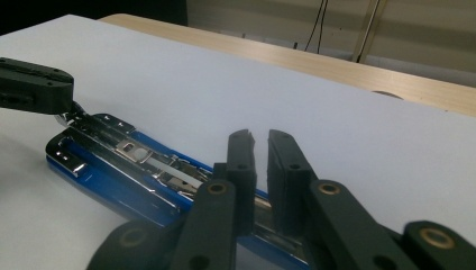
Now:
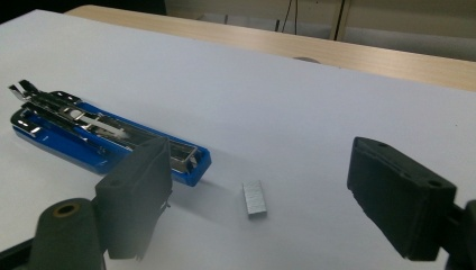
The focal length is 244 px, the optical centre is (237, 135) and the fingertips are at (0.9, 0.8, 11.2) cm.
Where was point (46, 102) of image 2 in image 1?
[95, 131]
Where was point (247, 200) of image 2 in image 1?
out of view
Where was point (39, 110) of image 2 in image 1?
[88, 142]
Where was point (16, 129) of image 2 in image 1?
[51, 162]
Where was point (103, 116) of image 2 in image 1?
[180, 161]
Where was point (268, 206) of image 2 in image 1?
out of view
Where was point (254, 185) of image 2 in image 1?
out of view
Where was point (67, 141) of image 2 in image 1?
[120, 186]
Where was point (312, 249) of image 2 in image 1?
out of view
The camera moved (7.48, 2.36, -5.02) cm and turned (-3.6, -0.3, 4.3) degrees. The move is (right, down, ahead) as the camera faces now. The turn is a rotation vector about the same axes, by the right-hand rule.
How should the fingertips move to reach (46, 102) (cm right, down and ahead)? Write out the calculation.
Match in image 1: (95, 131)
Lens distortion: small
With the camera's turn undone = (95, 131) rotated by (3.6, 0.3, -4.3) degrees = (96, 126)
Parallax in x = 96 - 46 = 50 px
Pixels from centre = 96 - 237 = -141 px
Depth = (focal length · move right - pixels from centre · move ahead) / parallax = (244 · 7.48 - (-141) · (-5.02)) / 50 = (1825.12 - 707.82) / 50 = 1117.3 / 50 = 22.3 cm
Right of the camera ≈ -17.6 cm
Down from the camera ≈ -3.0 cm
From the fingertips = (right, down, depth) - fingertips = (-17.6, -3.0, 22.3) - (0.9, 0.8, 11.2) = (-18.5, -3.8, 11.1) cm
Between the fingers? no
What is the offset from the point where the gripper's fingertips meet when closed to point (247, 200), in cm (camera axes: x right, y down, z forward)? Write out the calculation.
Match in image 1: out of view, so can't triangulate
Depth ≈ 16.3 cm
Right of the camera = (x - centre x) · depth / focal length = (247 - 237) · 16.3 / 244 = 0.7 cm
Down from the camera = (y - centre y) · depth / focal length = (200 - 135) · 16.3 / 244 = 4.3 cm
From the fingertips = (right, down, depth) - fingertips = (0.7, 4.3, 16.3) - (0.9, 0.8, 11.2) = (-0.2, 3.5, 5.1) cm
Between the fingers? no
